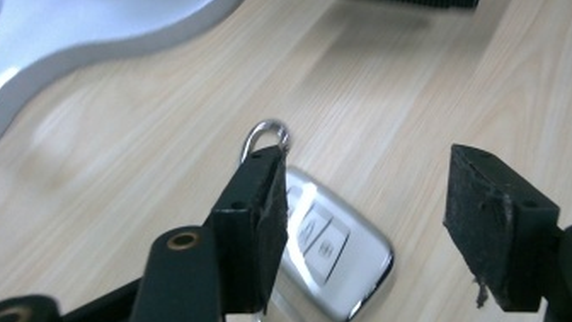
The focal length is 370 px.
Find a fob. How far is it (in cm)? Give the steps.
Position in the image: (337, 259)
Endpoints: (291, 277), (350, 208)
Size in pixels = √((350 - 291)² + (277 - 208)²) = 91 px
Physical size ≈ 3.7 cm
Distance from the camera = focal length · physical size / size in pixels = 370 · 3.7 / 91 = 15.0 cm
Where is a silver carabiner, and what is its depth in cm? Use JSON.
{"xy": [269, 125], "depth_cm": 20.1}
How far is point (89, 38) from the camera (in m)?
0.21
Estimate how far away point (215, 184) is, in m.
0.19
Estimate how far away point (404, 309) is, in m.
0.16
